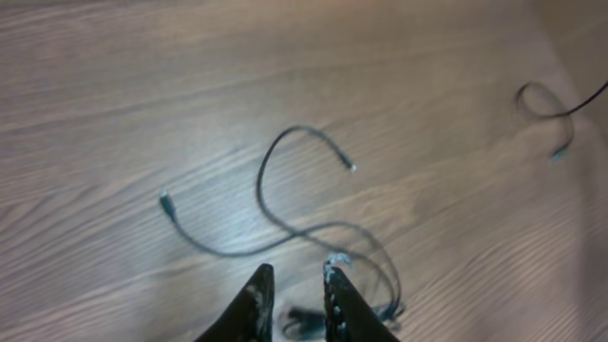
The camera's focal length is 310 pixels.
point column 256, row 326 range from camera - 0.064 m.
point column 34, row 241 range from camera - 0.339 m.
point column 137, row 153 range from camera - 0.393 m.
